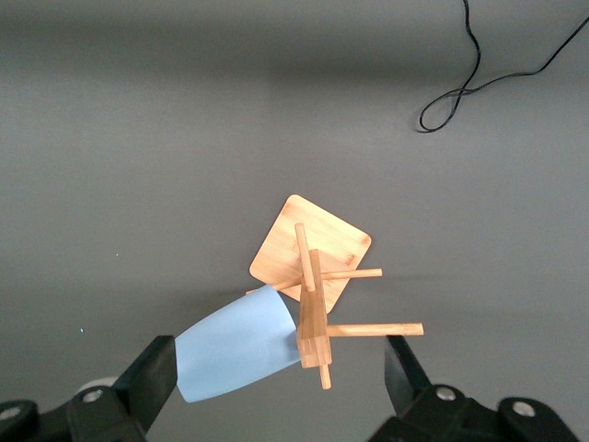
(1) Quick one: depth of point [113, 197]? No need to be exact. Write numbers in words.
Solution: Sixty-two centimetres
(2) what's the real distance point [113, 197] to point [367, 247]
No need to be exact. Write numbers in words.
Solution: Forty-five centimetres
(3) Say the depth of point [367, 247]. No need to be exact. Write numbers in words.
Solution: Sixty-one centimetres
